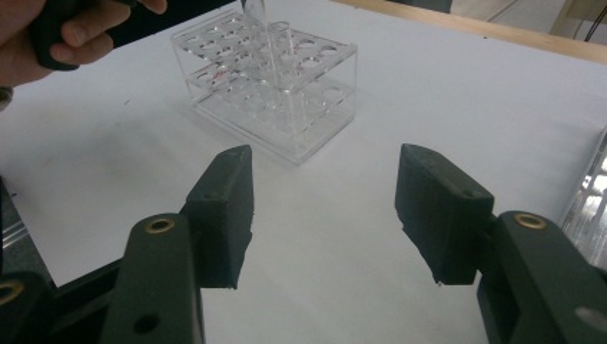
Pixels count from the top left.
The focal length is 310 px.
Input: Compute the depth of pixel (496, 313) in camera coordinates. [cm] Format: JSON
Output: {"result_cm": 6.7}
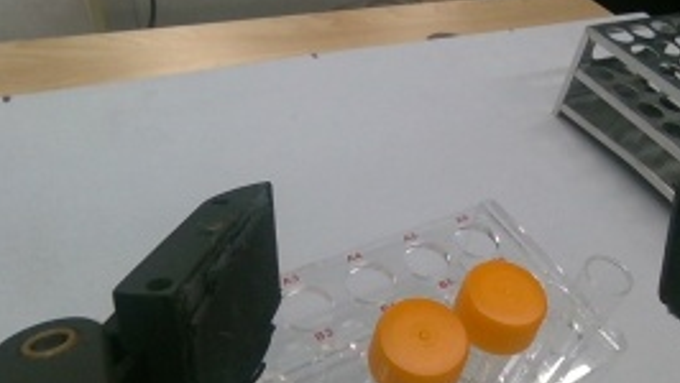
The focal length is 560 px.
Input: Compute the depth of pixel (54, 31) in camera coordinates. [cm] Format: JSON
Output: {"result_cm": 174.8}
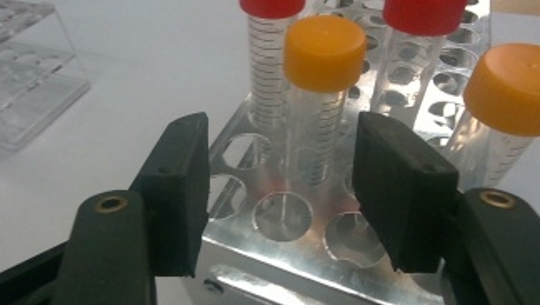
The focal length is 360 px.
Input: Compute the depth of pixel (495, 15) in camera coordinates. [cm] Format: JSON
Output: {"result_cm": 36.4}
